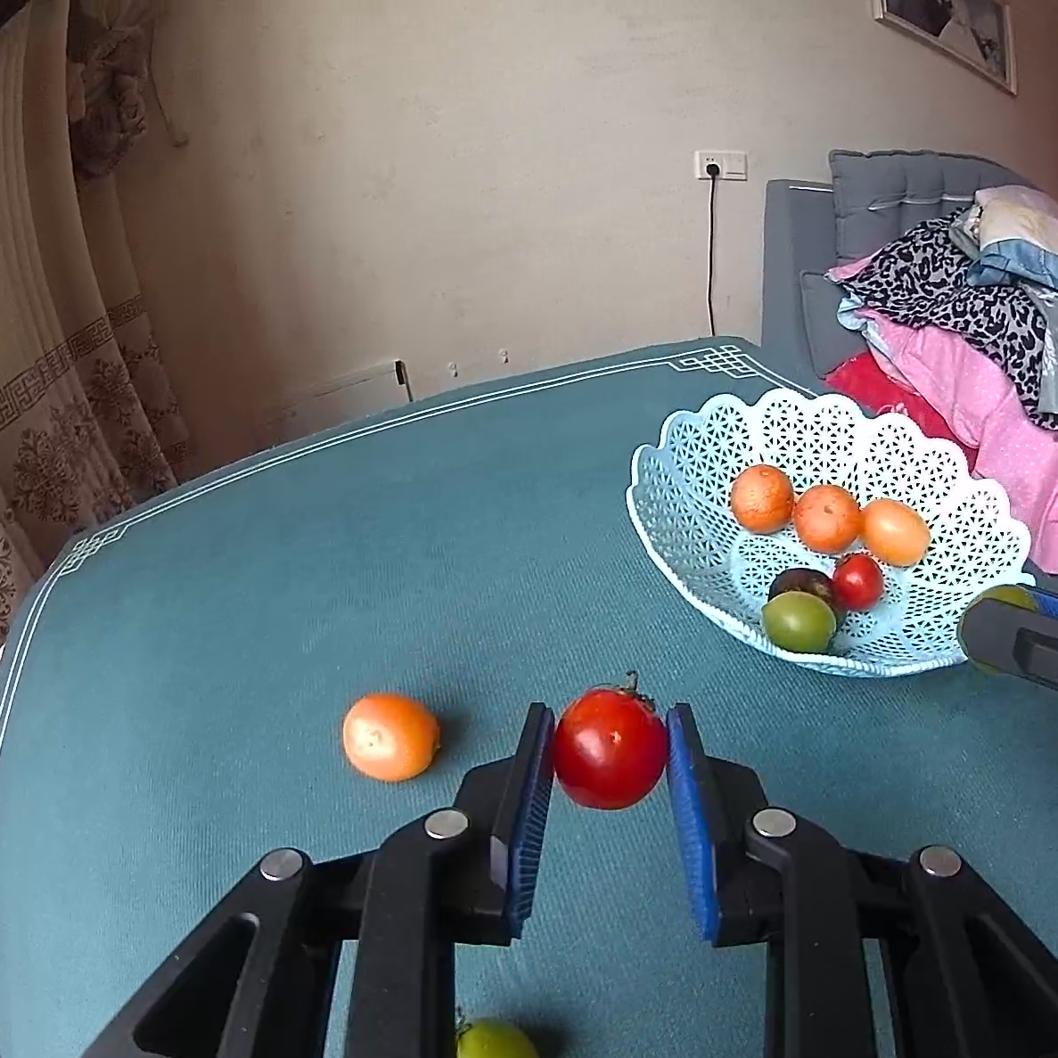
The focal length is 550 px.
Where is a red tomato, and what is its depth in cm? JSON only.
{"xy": [609, 746], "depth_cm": 10.9}
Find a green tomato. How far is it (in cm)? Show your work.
Pixel: (797, 621)
Endpoints: (799, 591), (799, 652)
Span in pixels = 652 - 591 = 61 px
Real span: about 2.5 cm
Depth = focal length * real span / span in pixels = 550 * 2.5 / 61 = 22.5 cm
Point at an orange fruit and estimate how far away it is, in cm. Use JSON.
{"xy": [390, 734], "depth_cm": 20.1}
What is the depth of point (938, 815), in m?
0.189
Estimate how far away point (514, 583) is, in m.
0.300
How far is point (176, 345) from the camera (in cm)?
92.5
